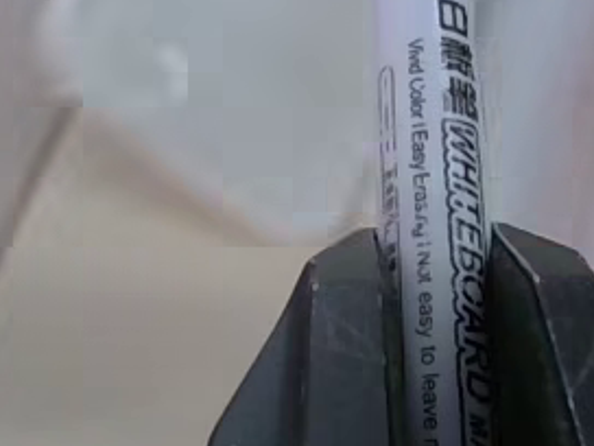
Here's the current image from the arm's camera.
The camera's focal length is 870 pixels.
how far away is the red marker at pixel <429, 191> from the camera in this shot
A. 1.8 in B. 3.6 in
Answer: B.
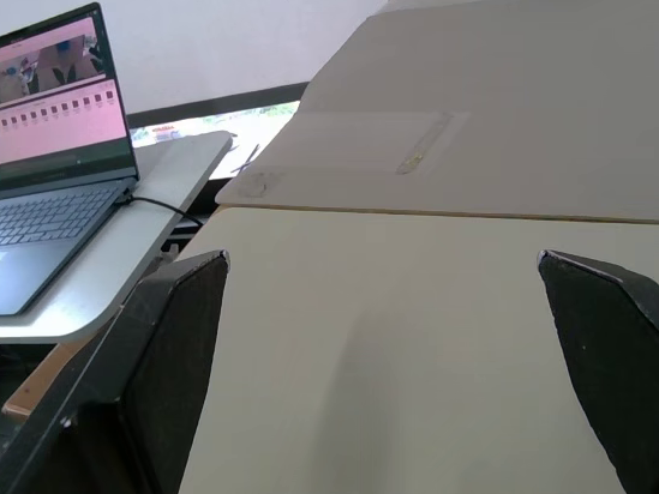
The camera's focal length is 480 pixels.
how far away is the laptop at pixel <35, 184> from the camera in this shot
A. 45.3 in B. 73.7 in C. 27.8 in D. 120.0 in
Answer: C.
